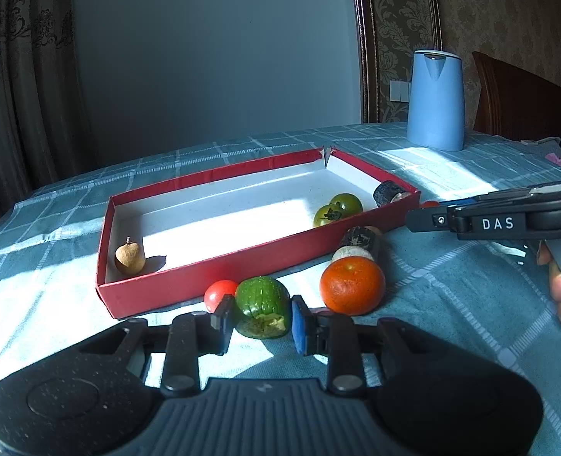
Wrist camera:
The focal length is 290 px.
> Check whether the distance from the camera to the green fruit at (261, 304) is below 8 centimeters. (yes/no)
no
